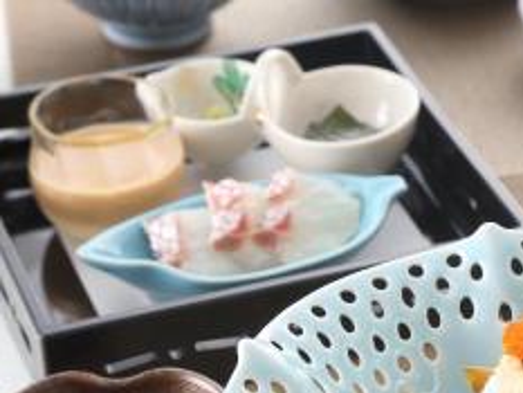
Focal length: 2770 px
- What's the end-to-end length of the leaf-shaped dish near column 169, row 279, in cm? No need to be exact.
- Measured along its longest side, the leaf-shaped dish near column 169, row 279 is about 13 cm.
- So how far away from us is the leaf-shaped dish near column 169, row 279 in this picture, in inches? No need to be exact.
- The leaf-shaped dish near column 169, row 279 sits 43 in from the camera.
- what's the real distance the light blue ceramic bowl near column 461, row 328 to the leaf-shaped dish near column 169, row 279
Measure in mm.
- A string stretched from the light blue ceramic bowl near column 461, row 328 to the leaf-shaped dish near column 169, row 279 would measure 165 mm.
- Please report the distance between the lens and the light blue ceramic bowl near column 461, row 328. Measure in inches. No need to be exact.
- The z-distance from the camera to the light blue ceramic bowl near column 461, row 328 is 38 in.
